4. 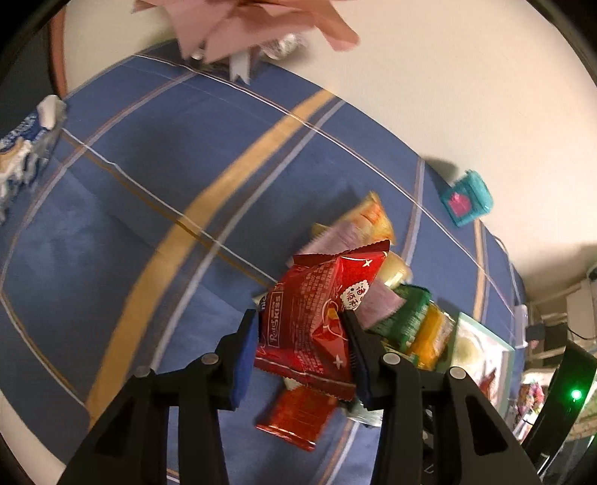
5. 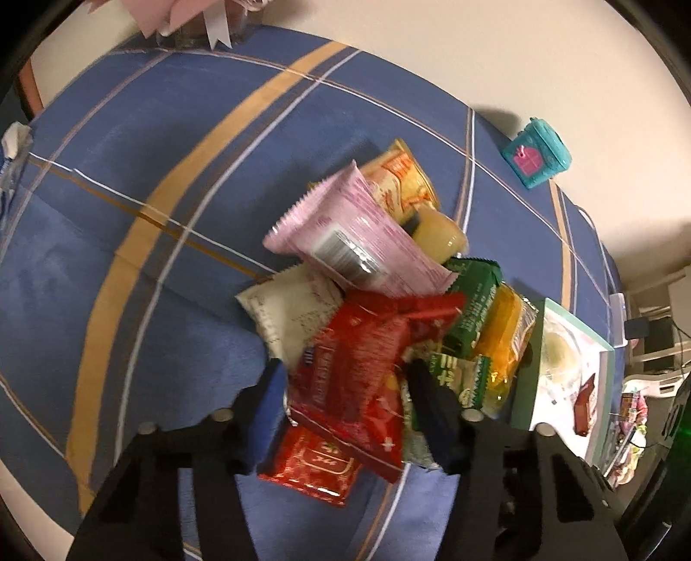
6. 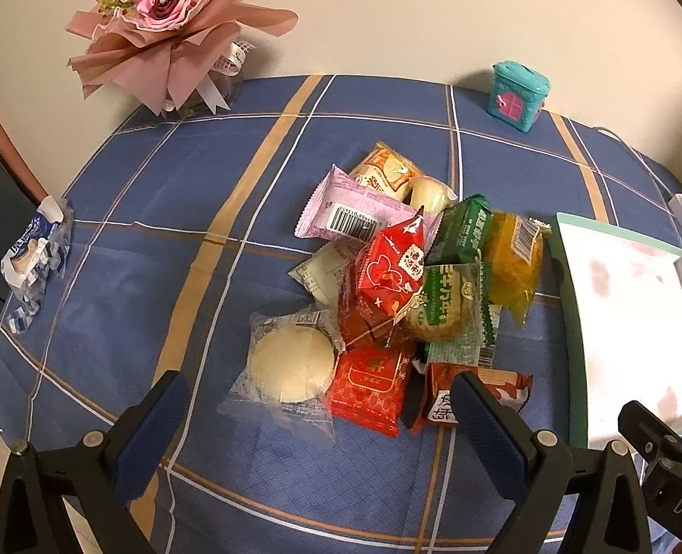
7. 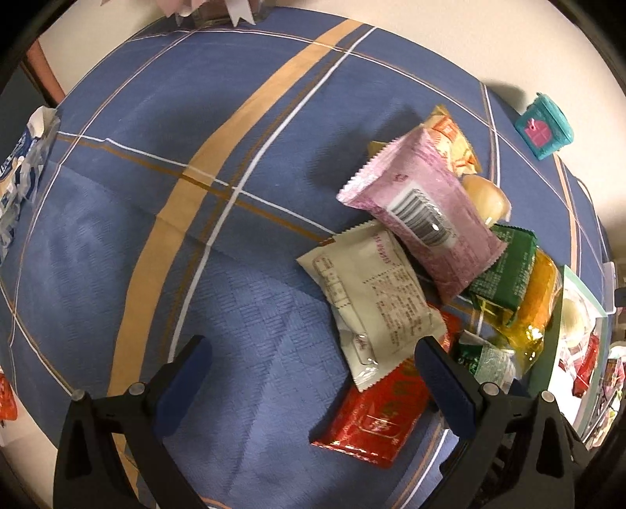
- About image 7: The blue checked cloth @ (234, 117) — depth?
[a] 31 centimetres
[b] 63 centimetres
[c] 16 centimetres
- [c] 16 centimetres
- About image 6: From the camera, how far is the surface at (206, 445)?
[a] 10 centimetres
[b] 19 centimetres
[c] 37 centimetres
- [b] 19 centimetres
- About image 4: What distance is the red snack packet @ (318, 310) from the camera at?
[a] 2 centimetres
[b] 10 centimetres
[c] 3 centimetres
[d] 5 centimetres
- [b] 10 centimetres
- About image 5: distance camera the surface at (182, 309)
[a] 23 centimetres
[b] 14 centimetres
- [b] 14 centimetres
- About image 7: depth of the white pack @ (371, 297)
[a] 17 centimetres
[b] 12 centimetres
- [b] 12 centimetres
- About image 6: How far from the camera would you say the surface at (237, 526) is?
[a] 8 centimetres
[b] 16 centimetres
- [b] 16 centimetres
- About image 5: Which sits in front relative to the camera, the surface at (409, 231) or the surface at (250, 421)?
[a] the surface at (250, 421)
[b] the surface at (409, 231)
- [a] the surface at (250, 421)
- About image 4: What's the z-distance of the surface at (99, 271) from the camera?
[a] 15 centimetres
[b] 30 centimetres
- [a] 15 centimetres
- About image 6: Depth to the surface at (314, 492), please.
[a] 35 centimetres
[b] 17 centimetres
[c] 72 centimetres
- [b] 17 centimetres
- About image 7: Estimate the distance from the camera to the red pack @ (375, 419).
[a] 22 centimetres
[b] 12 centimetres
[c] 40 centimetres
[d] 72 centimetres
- [b] 12 centimetres
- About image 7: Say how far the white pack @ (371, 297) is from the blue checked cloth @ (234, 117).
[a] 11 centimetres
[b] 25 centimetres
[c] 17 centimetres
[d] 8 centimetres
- [c] 17 centimetres
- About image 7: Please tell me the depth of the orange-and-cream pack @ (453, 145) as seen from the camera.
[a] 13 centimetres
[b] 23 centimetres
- [a] 13 centimetres
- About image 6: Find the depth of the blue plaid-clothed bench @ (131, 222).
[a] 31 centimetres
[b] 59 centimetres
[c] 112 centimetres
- [a] 31 centimetres
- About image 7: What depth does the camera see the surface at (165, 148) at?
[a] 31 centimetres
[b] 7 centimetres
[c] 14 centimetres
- [c] 14 centimetres
